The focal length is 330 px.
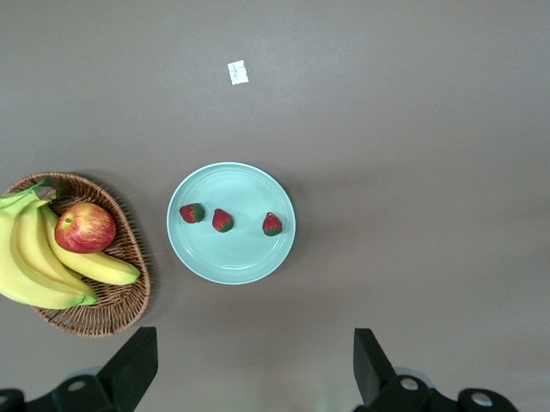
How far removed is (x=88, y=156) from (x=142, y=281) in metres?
0.21

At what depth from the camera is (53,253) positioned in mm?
491

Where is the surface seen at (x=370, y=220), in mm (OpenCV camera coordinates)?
(151, 17, 539)

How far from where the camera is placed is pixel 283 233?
53.2 cm

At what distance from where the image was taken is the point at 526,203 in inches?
21.10

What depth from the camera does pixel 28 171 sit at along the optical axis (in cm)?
51.0

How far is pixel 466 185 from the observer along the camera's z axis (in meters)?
0.53

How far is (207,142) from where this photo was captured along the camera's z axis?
504mm

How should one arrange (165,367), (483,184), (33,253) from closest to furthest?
(33,253) < (483,184) < (165,367)

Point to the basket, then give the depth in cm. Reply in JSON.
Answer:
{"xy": [103, 312], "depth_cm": 56.2}

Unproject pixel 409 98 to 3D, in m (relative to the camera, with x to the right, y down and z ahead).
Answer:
(0.195, -0.165, 0.490)

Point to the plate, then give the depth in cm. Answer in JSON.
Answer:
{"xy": [233, 258], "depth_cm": 54.9}

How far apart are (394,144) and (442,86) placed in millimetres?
106

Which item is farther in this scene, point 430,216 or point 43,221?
point 430,216

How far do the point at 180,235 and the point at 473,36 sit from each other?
521 mm

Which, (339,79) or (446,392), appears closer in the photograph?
(339,79)

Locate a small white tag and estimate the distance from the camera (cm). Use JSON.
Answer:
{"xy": [238, 72], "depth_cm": 47.7}

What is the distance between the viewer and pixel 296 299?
575mm

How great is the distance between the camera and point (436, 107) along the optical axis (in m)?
0.49

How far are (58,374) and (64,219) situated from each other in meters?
0.34
